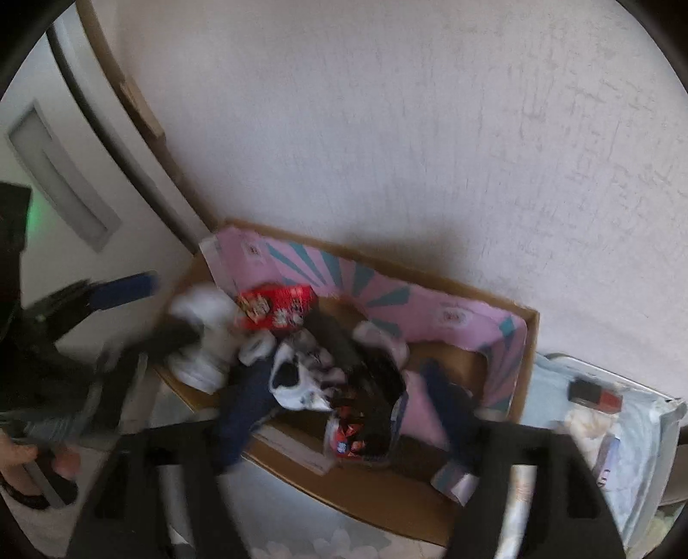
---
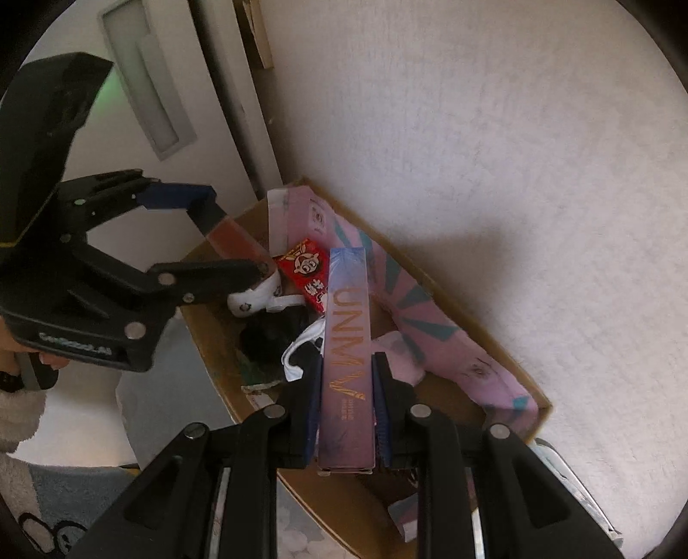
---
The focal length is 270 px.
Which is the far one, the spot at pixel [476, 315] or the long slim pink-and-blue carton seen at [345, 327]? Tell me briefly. It would be the spot at pixel [476, 315].
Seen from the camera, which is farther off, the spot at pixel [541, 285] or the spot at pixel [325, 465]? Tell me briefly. That's the spot at pixel [541, 285].
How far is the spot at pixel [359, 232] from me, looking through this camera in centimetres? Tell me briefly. It's 23.3 centimetres away.
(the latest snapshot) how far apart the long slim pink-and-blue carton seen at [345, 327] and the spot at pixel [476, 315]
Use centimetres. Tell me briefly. Looks like 12.8 centimetres.
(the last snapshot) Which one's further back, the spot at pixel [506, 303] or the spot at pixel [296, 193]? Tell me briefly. The spot at pixel [296, 193] is further away.
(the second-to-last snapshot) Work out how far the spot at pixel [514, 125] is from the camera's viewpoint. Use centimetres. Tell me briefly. 8.8 centimetres or so.
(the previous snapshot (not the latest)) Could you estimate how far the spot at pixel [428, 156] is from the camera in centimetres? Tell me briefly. The depth is 12.9 centimetres.
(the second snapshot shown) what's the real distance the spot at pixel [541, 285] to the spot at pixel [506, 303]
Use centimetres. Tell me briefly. They're about 3.5 centimetres apart.
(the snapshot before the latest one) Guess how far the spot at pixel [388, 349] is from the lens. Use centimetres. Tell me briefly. Roughly 18.9 centimetres from the viewpoint.
